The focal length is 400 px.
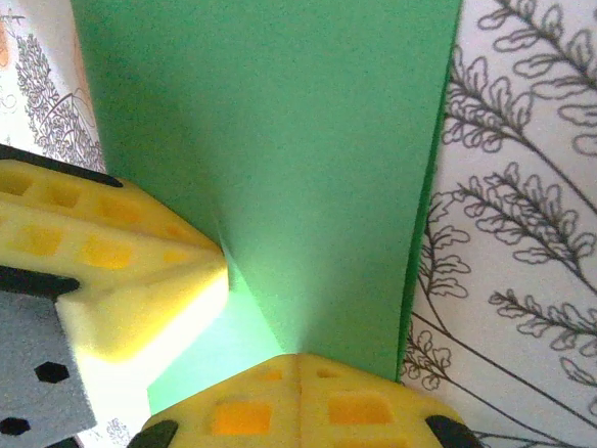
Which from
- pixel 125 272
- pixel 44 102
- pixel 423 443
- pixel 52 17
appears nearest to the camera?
pixel 423 443

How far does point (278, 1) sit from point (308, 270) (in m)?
0.050

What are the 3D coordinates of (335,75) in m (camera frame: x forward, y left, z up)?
(0.064, -0.006, 0.024)

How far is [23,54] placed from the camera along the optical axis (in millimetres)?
158

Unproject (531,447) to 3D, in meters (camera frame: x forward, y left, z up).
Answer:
(0.061, -0.036, -0.034)

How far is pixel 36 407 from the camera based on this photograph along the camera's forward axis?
0.078 m

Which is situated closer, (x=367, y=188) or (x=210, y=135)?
(x=367, y=188)

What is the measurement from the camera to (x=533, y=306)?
0.054 m

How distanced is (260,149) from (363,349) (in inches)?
1.76

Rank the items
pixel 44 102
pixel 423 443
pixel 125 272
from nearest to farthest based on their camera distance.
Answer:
1. pixel 423 443
2. pixel 125 272
3. pixel 44 102

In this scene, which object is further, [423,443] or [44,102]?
[44,102]

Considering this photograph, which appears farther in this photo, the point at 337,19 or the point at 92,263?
the point at 92,263

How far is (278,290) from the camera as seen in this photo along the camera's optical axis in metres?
0.091

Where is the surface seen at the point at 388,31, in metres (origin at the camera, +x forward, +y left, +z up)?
(0.056, -0.013, 0.027)

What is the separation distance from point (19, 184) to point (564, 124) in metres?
0.108

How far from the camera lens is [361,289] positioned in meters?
0.074

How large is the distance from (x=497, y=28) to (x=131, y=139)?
9.9cm

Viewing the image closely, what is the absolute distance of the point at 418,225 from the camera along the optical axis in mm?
62

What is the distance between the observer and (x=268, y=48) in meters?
0.072

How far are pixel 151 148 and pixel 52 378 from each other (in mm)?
61

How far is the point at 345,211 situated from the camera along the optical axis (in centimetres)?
7.2

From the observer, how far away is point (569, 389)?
5.4 cm
